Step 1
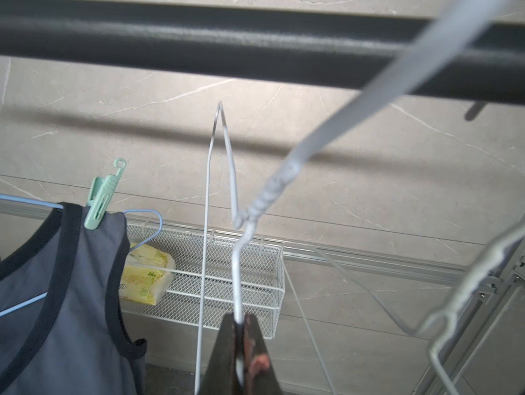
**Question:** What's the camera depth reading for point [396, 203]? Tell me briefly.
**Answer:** Point [396, 203] is at a depth of 45.4 cm.

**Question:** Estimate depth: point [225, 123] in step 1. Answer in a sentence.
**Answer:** Relative to the camera, point [225, 123] in step 1 sits at a depth of 39.9 cm.

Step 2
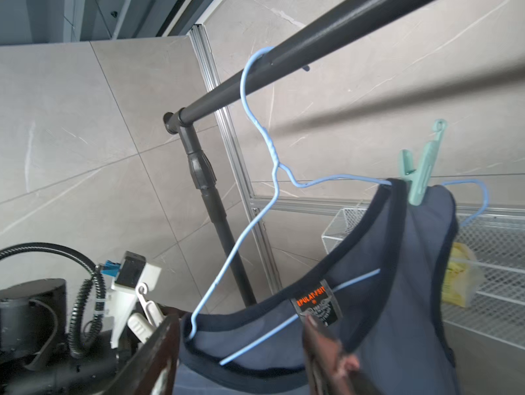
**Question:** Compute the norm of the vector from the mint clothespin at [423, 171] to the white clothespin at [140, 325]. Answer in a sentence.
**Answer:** Measured in 3D, the distance from the mint clothespin at [423, 171] to the white clothespin at [140, 325] is 32.3 cm.

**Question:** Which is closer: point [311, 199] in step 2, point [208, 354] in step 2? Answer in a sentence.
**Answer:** Looking at point [311, 199] in step 2 and point [208, 354] in step 2, what sits nearer the lens is point [208, 354] in step 2.

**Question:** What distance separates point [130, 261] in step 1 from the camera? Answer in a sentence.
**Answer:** The distance between the camera and point [130, 261] in step 1 comes out to 37.5 cm.

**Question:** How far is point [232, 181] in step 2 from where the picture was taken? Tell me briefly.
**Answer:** Point [232, 181] in step 2 sits 74.6 cm from the camera.

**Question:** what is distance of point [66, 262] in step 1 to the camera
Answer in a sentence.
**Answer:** The camera is separated from point [66, 262] in step 1 by 21.1 cm.

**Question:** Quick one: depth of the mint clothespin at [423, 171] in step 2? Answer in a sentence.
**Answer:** The mint clothespin at [423, 171] in step 2 is at a depth of 22.7 cm.

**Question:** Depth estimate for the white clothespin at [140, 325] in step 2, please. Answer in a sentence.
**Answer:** The camera sees the white clothespin at [140, 325] in step 2 at a depth of 22.6 cm.

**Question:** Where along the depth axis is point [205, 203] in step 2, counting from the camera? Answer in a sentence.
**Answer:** From where the picture was taken, point [205, 203] in step 2 is about 32.9 cm away.

